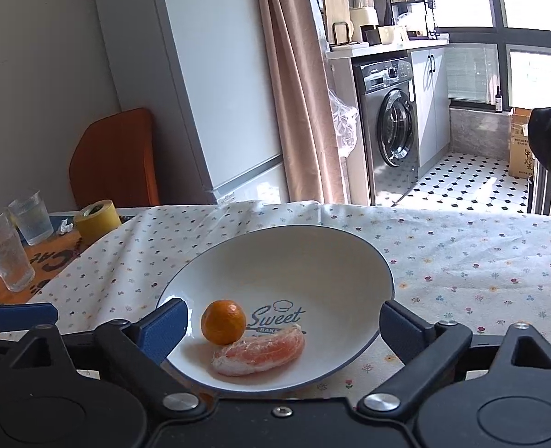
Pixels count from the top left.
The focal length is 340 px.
Which is farther out, the surface at (131, 272) or the surface at (230, 124)?

The surface at (230, 124)

Which one is deeper in the image, the surface at (427, 380) or the surface at (509, 178)?

The surface at (509, 178)

I'd like to know the distance between the surface at (131, 272) and the surface at (336, 83). Write numbers in words.

Fifty-four inches

What's the camera's distance to the surface at (336, 83)? Write numbers in words.

Fifty-eight inches

Tell me the distance between the camera and the surface at (233, 99). Write numbers in words.

Forty-one inches

Taking depth into account, what's the distance between the surface at (509, 178) and the surface at (427, 380)? Write numbers in words.

Ninety-six inches

what is distance of the surface at (192, 182) to the camera
Write numbers in words.

Forty-three inches

